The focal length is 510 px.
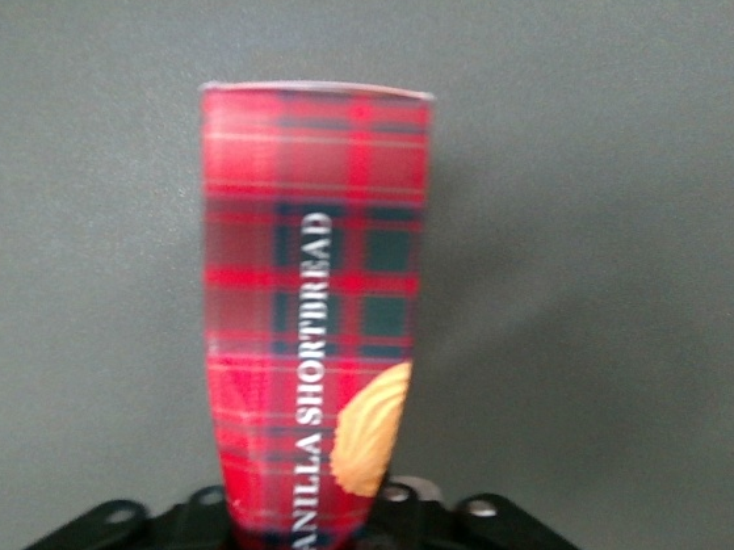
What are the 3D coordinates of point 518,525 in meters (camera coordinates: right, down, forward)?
(0.030, 0.051, 0.102)

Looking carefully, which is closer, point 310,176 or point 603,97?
point 310,176

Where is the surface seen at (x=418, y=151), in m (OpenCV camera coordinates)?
(0.009, -0.021, 0.089)

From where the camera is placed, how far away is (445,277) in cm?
19.5

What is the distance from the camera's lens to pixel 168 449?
0.20m

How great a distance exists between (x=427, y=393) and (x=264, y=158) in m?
0.14

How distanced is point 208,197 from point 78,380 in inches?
5.98

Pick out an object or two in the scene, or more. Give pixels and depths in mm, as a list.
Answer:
- box (315,360): 92 mm

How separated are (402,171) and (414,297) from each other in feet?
0.07

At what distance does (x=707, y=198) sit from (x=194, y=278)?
7.67 inches

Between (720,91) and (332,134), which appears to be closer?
(332,134)

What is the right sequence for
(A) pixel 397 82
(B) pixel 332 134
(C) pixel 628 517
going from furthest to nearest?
(C) pixel 628 517, (A) pixel 397 82, (B) pixel 332 134

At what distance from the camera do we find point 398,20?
0.599ft

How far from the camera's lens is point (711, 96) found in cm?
18.9

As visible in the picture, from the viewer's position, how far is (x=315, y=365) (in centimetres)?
9.2

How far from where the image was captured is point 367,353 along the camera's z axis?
9.4cm

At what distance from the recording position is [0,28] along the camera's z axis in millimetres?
180

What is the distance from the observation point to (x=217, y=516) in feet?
0.35
